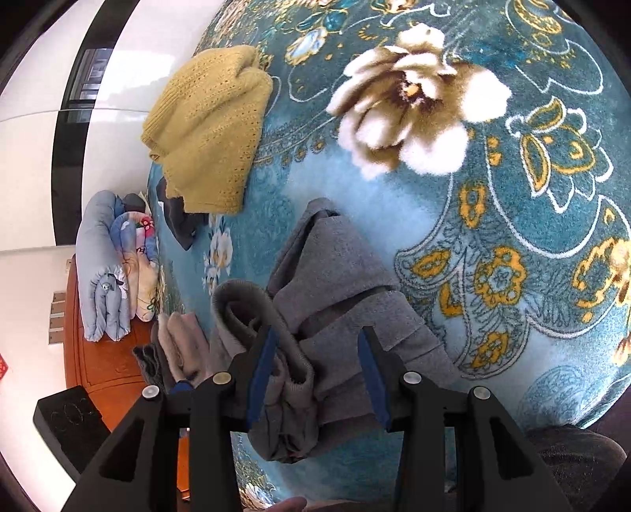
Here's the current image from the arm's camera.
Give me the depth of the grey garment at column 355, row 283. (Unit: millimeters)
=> It's roughly 154 millimeters from the lens.
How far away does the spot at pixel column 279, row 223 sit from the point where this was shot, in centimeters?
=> Looks like 27.0 centimeters.
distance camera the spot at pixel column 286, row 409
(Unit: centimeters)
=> I'd estimate 18.7 centimeters.
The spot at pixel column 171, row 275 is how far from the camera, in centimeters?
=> It's 72.9 centimeters away.
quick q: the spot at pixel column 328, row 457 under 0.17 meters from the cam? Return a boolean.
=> False
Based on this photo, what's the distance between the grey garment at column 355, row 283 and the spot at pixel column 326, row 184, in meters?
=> About 0.106 meters apart.
